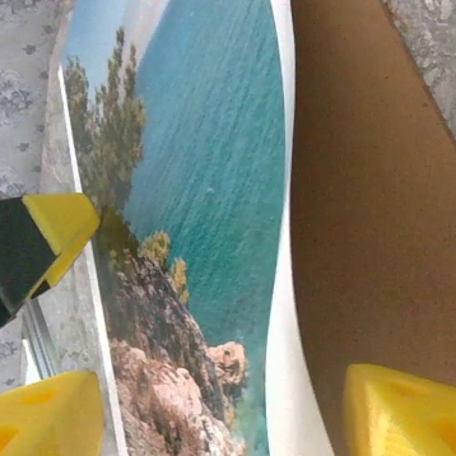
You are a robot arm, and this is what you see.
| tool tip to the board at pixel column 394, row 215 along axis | 54 millimetres |
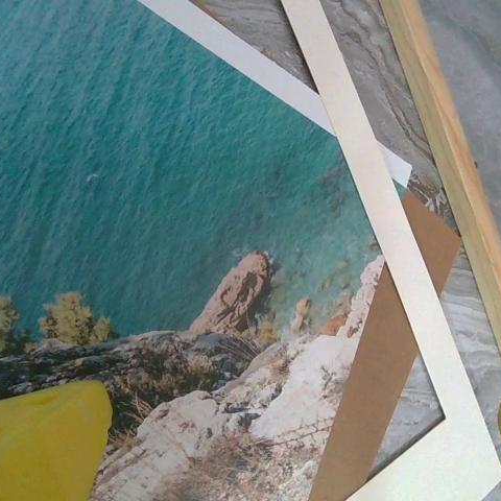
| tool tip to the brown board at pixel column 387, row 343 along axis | 99 millimetres |
